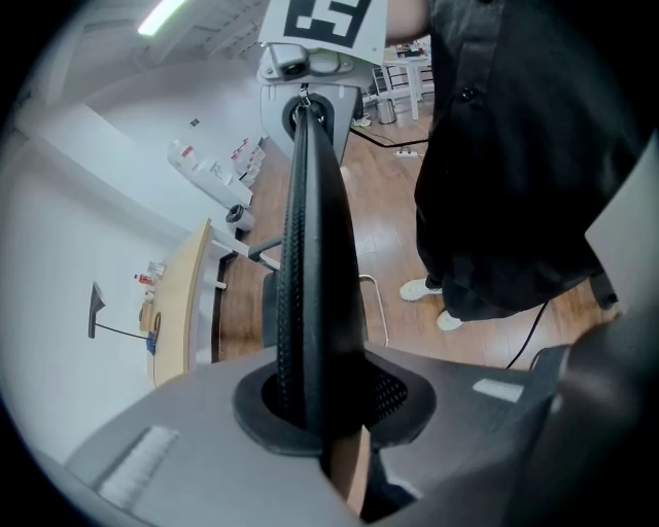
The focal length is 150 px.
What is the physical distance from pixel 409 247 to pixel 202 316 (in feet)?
7.022

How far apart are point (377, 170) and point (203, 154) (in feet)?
7.131

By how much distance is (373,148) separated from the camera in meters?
1.501

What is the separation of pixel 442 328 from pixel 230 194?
265.2cm

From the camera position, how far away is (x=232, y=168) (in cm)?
226.9

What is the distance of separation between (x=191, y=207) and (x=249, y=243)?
78.7 cm

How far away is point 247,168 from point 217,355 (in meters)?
2.870

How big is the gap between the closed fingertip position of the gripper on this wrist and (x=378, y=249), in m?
1.045

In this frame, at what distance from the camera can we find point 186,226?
3.928ft

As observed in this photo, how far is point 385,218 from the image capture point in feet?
3.756

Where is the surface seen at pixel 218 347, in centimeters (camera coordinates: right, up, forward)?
(-127.3, -99.0, 141.8)

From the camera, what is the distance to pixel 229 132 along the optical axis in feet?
7.359

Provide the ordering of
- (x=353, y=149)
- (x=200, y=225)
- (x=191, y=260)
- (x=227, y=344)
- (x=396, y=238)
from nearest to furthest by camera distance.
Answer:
(x=191, y=260) → (x=200, y=225) → (x=396, y=238) → (x=227, y=344) → (x=353, y=149)

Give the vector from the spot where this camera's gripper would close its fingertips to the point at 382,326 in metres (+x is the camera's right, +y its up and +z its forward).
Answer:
(0.324, -0.359, 0.793)

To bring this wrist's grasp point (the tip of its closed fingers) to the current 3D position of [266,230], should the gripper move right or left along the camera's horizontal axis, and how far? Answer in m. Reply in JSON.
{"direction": "left", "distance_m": 0.760}

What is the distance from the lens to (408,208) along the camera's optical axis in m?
1.094

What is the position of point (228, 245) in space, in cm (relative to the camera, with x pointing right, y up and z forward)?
(-64.9, 10.3, 88.3)

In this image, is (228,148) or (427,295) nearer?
(427,295)

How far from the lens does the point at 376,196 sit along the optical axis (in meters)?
1.253

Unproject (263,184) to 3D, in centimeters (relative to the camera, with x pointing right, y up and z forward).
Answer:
(-106.7, 123.4, 222.1)

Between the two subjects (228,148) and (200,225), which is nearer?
(200,225)

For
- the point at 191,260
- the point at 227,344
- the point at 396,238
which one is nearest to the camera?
the point at 191,260

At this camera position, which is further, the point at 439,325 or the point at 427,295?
the point at 427,295

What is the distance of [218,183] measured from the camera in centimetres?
163.9

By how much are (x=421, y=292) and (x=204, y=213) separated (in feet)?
7.174

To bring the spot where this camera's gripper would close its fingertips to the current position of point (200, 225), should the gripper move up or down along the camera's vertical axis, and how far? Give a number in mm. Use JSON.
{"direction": "up", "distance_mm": 265}

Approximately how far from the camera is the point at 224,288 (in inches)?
66.06
